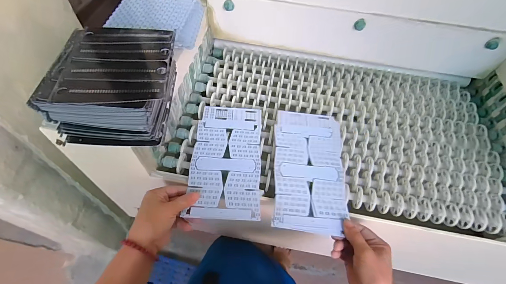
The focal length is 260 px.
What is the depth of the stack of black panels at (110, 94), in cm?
40.6
